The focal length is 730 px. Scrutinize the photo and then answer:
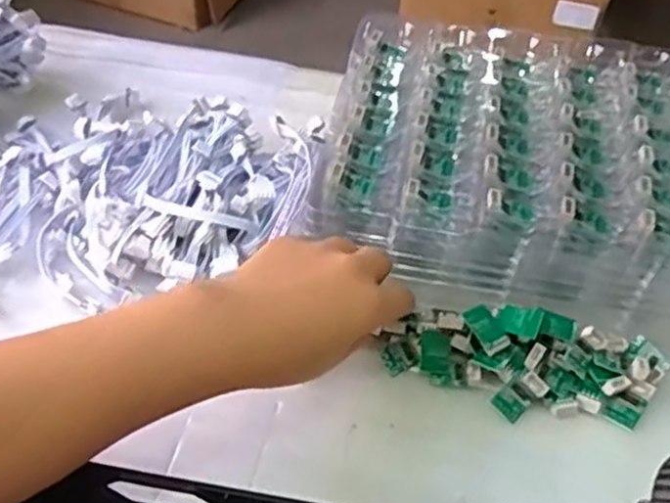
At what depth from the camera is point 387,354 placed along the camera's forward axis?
408 millimetres

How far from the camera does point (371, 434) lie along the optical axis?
0.384 metres

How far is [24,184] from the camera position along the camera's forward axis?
48.1 cm

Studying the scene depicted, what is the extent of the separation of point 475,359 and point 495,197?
9.3cm

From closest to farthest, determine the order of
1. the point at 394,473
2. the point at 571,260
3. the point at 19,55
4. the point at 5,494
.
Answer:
the point at 5,494
the point at 394,473
the point at 571,260
the point at 19,55

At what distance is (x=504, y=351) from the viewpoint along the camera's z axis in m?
0.403

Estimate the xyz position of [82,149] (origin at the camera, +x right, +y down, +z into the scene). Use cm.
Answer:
(-16.8, -6.8, 48.1)

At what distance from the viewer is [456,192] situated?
423mm

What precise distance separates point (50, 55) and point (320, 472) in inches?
16.72

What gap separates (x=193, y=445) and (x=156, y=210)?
140 mm

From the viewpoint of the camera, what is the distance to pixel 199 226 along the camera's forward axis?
423mm

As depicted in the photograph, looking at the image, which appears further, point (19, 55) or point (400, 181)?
point (19, 55)

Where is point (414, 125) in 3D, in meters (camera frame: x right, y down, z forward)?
(0.050, -0.080, 0.459)

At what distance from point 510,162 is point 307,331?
0.192m

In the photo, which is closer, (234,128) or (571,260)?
(571,260)

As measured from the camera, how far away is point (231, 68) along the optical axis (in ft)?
2.031

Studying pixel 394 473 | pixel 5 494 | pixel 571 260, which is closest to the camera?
pixel 5 494

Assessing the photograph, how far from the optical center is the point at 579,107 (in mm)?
480

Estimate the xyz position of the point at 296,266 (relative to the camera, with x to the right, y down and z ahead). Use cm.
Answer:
(-1.8, 0.7, 33.5)

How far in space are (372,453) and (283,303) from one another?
108 millimetres

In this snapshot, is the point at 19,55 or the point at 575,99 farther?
the point at 19,55

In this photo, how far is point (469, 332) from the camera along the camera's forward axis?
402 millimetres
